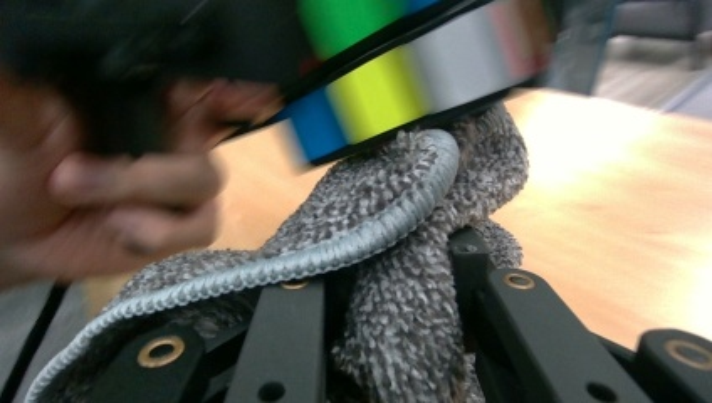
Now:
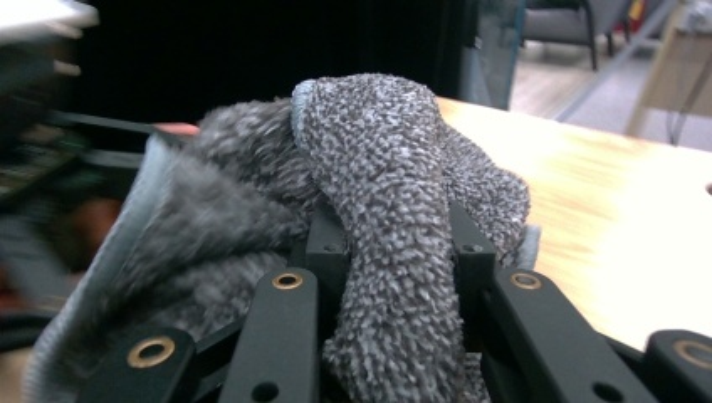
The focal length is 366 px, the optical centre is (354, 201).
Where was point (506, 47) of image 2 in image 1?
[591, 44]
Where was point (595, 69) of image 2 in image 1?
[696, 69]
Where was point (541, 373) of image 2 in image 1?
on the gripper
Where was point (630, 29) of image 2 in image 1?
out of view
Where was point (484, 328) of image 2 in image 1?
on the gripper
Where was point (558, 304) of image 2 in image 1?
on the gripper
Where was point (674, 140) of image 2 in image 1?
out of view
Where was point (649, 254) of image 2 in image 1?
out of view
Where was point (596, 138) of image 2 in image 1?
out of view
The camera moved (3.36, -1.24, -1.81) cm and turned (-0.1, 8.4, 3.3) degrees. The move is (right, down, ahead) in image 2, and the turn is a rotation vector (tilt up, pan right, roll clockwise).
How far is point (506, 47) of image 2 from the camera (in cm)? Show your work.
Match in image 1: (591, 44)
Lens distortion: small
Corrected for the turn = (591, 44) rotated by (0.1, -8.4, -3.3) degrees = (513, 44)
Disparity in x = 513 - 506 = 7 px, too small to triangulate
Estimated depth ≈ 173.5 cm
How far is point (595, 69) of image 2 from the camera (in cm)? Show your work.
Match in image 1: (696, 69)
Lens distortion: small
Corrected for the turn = (696, 69) rotated by (0.1, -8.4, -3.3) degrees = (600, 67)
Disparity in x = 600 - 595 = 5 px, too small to triangulate
Estimated depth ≈ 268.2 cm
